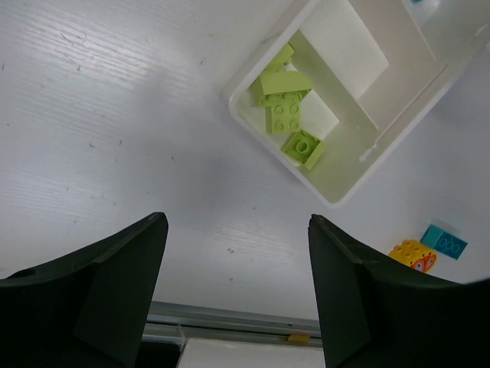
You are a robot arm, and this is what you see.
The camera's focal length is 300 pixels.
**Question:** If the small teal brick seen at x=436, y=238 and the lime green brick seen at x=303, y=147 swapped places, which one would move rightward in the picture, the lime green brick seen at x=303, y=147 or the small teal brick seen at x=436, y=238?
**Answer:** The lime green brick

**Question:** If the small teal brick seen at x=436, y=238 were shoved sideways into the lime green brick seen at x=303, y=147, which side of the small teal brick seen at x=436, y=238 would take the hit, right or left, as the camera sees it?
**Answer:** Left

